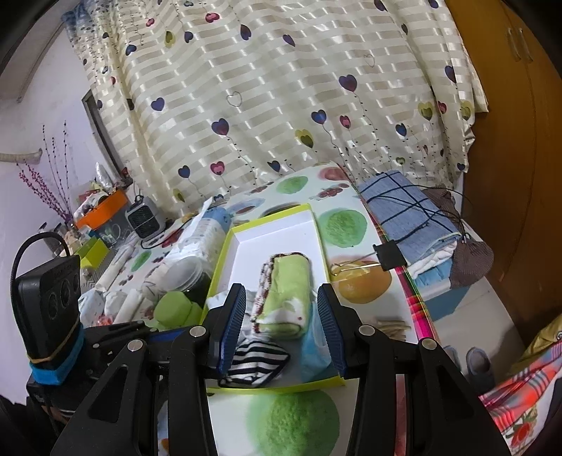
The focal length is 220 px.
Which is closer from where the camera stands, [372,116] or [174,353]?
[174,353]

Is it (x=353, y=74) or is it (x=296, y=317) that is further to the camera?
(x=353, y=74)

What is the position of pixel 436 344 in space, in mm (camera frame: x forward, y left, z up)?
(61, -63, -44)

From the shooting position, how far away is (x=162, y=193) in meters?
0.726

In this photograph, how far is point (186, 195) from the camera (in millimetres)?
746

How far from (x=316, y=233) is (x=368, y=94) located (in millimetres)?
559

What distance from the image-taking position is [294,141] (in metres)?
0.676

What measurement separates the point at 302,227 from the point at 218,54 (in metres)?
0.607

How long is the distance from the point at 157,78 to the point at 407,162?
0.949 meters

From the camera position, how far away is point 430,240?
45.1cm

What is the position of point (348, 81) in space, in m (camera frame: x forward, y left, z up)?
(0.541, -0.223, 0.498)

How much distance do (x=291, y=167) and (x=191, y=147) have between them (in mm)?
354

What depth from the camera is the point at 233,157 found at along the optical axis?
71.2 cm

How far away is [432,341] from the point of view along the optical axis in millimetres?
63

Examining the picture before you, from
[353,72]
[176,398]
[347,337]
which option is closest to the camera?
[176,398]

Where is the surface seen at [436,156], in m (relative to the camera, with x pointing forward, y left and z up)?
(0.649, -0.621, 0.311)

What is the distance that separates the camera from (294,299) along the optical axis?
19.5cm

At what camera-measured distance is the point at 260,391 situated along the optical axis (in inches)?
6.01

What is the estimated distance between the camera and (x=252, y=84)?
1.801 ft

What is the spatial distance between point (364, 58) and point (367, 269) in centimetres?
67.4

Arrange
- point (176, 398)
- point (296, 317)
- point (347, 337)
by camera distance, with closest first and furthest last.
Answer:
point (176, 398) → point (347, 337) → point (296, 317)

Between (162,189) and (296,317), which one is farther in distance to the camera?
(162,189)

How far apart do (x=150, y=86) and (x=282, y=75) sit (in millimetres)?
453
